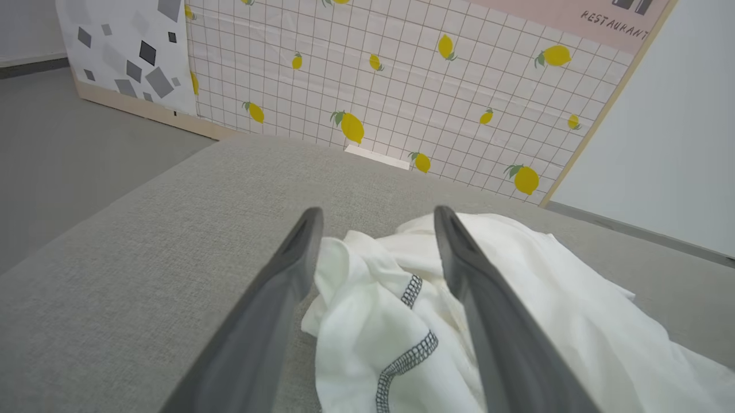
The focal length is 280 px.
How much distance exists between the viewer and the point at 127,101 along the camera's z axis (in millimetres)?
1078

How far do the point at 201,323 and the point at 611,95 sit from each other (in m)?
1.016

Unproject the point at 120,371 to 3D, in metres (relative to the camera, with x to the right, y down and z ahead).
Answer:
(-0.142, 0.104, 0.157)

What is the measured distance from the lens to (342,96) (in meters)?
0.897

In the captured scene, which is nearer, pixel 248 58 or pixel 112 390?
pixel 112 390

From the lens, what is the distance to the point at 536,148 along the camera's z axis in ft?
2.791

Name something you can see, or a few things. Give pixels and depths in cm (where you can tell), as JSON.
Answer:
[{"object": "garment", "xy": [379, 322]}, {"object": "lemon-patterned grid wall", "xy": [401, 86], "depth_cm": 84.5}]

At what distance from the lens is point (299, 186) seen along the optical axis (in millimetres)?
343

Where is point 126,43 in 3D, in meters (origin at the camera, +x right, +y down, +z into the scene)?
(-0.821, -0.523, 0.947)

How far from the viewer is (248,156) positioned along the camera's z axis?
1.259 feet

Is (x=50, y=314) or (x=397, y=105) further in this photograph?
(x=397, y=105)

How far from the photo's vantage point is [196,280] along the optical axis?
0.214 meters

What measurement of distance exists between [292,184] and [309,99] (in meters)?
0.662

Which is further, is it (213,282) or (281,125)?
(281,125)

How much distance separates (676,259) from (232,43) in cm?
114.7

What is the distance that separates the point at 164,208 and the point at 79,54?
4.105ft

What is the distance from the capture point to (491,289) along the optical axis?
80 mm

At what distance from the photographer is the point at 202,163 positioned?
0.359m
